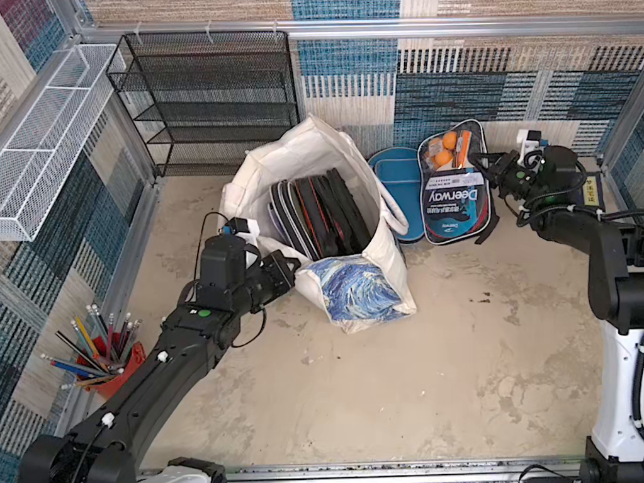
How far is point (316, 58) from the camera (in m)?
1.04
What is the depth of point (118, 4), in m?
0.93
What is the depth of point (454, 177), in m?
1.03
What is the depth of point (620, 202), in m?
1.21
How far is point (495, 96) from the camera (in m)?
1.13
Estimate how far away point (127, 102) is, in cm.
110.3
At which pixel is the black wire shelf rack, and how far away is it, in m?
(193, 98), 1.110 m
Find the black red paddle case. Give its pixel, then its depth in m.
(323, 215), 0.917 m
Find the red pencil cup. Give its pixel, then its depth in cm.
(102, 356), 81.9 cm
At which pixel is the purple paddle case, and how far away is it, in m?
(284, 212), 0.891 m
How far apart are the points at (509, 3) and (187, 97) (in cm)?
72.9
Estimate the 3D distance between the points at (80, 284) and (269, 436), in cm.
49.1
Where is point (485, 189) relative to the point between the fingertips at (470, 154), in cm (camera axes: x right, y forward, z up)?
1.8, -5.0, -7.8
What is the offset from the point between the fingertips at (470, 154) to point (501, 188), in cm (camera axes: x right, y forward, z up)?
5.1, -5.2, -7.5
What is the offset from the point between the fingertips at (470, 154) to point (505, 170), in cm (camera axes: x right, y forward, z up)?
5.1, -8.3, -4.1
